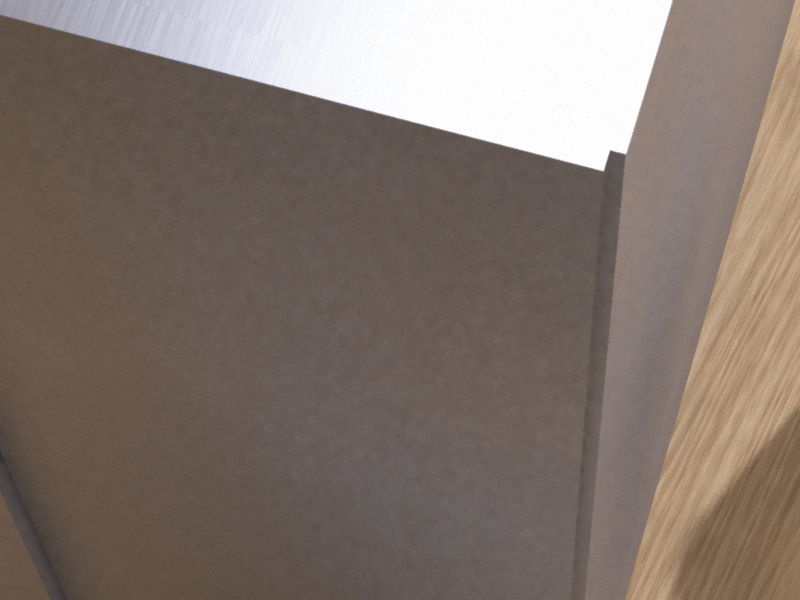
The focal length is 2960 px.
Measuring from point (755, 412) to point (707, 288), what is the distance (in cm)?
6.8

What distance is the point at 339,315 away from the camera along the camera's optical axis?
2.453ft

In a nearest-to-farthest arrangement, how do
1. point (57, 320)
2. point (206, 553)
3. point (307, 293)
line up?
point (307, 293)
point (57, 320)
point (206, 553)

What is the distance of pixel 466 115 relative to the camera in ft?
2.07

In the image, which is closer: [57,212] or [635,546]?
[57,212]

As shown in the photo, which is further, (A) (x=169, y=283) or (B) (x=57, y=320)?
(B) (x=57, y=320)

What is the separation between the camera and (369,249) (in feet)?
2.31

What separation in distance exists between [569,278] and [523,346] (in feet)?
0.17

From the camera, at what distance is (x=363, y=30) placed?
0.64 metres

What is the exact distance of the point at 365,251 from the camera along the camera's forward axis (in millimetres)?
705

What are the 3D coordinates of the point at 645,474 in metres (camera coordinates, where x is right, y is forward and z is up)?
(0.091, 1.100, -0.065)

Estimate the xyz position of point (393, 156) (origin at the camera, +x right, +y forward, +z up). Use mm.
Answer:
(-1, 651, 32)

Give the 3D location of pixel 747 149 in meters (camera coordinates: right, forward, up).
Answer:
(0.145, 1.234, 0.063)

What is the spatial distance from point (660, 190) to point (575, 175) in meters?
0.14

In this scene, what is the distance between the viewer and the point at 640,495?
3.625 feet

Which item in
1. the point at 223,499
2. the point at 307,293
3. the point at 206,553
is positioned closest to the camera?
the point at 307,293

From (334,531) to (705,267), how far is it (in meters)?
0.28

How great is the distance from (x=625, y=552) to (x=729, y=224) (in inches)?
7.95

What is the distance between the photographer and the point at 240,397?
827 millimetres

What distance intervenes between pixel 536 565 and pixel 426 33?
0.930ft

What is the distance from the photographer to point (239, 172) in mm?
684

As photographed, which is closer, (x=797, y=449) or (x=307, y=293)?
(x=307, y=293)

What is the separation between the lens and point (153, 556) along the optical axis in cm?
100.3
